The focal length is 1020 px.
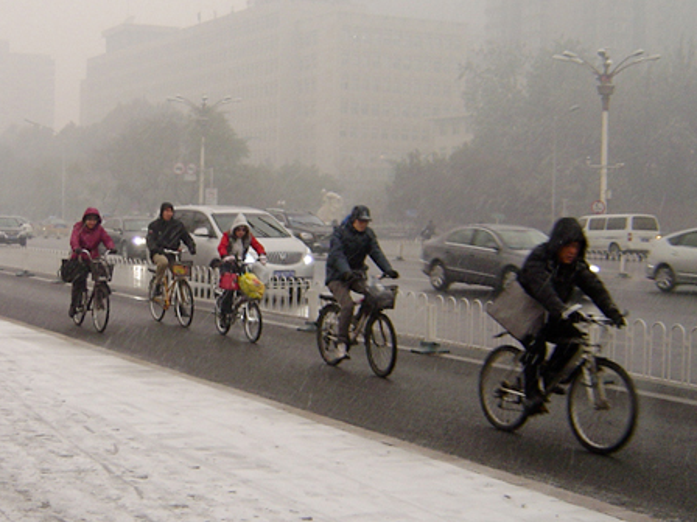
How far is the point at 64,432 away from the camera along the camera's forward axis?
6930 millimetres

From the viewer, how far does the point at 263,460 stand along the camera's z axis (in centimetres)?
631

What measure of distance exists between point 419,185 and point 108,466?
2925 inches

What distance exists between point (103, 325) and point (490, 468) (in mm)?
8531

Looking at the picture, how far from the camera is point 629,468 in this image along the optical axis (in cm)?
686

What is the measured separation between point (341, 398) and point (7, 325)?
258 inches

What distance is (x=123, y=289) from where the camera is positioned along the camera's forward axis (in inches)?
854

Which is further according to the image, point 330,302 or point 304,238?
point 304,238

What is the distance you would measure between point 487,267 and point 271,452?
15.4 m

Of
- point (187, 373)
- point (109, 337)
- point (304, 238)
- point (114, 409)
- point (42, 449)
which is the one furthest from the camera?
point (304, 238)

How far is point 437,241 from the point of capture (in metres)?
23.5

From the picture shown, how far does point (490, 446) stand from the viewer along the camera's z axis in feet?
24.2

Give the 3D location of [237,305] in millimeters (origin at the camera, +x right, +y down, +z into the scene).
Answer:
(-1463, 583, 13424)

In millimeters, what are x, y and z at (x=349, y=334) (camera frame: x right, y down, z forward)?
(8, 774, 10731)

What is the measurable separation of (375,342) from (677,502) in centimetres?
485

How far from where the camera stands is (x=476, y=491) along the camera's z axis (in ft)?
19.1

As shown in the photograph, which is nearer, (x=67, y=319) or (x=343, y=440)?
(x=343, y=440)

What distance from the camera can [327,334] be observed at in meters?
11.1

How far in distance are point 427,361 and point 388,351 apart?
1.51m

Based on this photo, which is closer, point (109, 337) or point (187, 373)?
point (187, 373)

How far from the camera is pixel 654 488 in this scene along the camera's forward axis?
249 inches

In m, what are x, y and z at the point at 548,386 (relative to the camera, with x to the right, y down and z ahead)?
(1.45, 0.91, 7.51)

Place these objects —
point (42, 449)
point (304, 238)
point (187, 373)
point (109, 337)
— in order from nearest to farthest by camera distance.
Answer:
point (42, 449) < point (187, 373) < point (109, 337) < point (304, 238)
